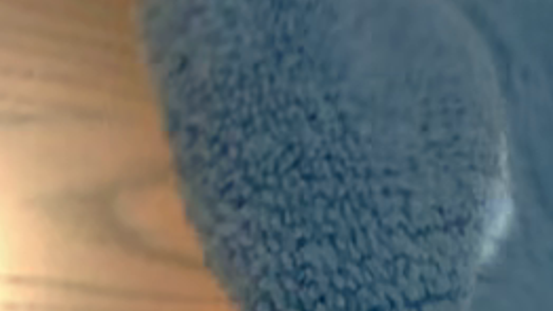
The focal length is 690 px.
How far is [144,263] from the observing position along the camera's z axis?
307 mm

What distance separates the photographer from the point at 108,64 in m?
0.262

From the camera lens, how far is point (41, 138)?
0.878 ft

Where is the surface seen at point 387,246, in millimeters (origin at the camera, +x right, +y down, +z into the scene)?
(15, 12, 90)

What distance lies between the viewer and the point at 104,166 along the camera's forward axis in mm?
280

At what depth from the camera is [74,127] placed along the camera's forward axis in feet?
0.883

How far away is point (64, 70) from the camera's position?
0.259 m

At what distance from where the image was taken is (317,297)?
0.082 meters

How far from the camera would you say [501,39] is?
0.258 m

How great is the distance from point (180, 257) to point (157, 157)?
0.051 m

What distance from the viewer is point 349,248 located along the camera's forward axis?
0.089m

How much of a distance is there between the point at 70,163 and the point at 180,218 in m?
0.052

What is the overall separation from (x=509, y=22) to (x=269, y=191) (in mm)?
198

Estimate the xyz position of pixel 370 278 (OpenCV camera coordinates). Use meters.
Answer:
(0.012, 0.015, 0.086)

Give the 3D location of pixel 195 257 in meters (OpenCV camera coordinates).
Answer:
(-0.035, 0.045, 0.314)

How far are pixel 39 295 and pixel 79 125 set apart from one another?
7.8 cm
